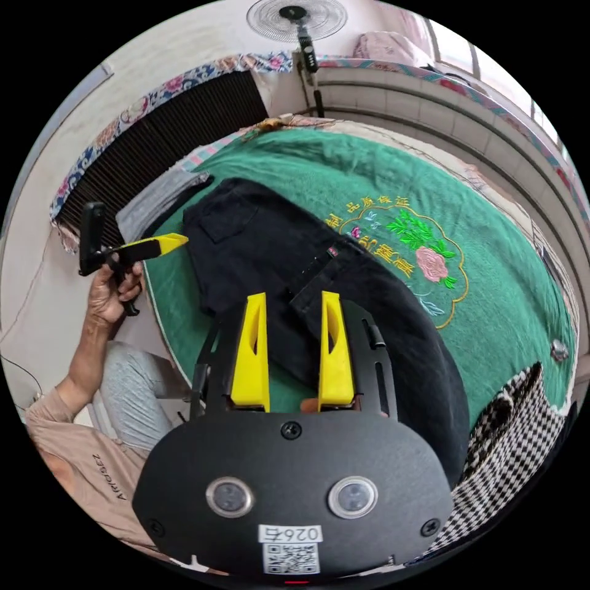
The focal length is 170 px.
Which is nearer in depth, the surface at (x=289, y=368) or the black long pants seen at (x=289, y=258)?
The surface at (x=289, y=368).
From where this photo was taken, how far away is the surface at (x=270, y=276) in centimeters? No need to be exact.
Roughly 31 cm.
What's the z-distance of the surface at (x=398, y=179) from the camera in centimeters? No need to be exact.
Roughly 34 cm.
Camera distance of the surface at (x=293, y=187) in centimeters? No need to be exact.
Roughly 41 cm.
The surface at (x=178, y=203) vs the surface at (x=445, y=251): is the first one nearer the camera? Return a boolean.
False
Depth of the surface at (x=211, y=206) from the viewer in centimeters? No need to be exact.
Roughly 42 cm.
Give an estimate of the distance between the surface at (x=270, y=276) and the black long pants seen at (x=289, y=258). (Unit: centimeters) No need to be exact.
Roughly 5 cm.
